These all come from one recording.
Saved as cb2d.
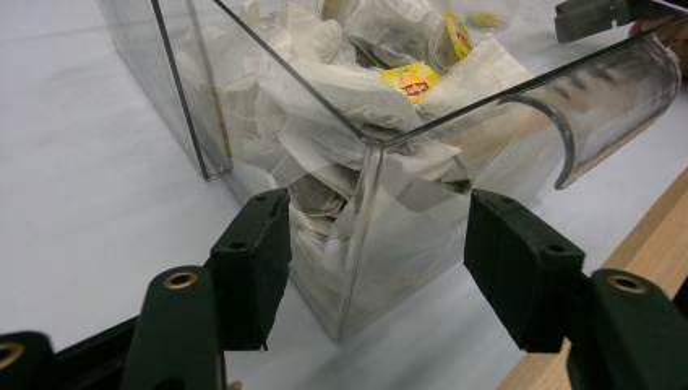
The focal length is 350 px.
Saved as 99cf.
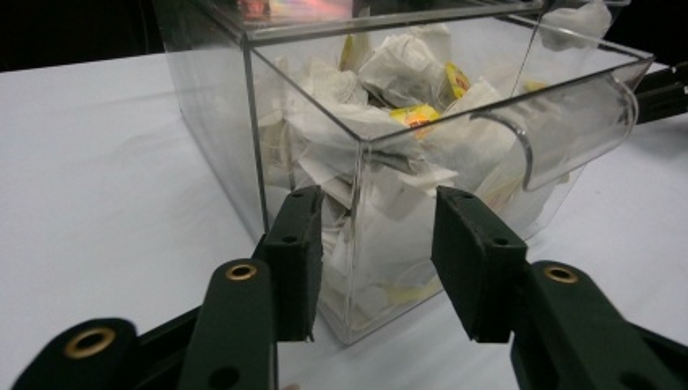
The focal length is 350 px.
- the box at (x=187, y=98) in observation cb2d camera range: 15.8 cm
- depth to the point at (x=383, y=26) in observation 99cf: 12.9 cm
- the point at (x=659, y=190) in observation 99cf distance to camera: 25.0 cm
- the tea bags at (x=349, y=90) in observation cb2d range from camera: 12.7 cm
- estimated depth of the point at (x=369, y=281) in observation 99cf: 11.1 cm
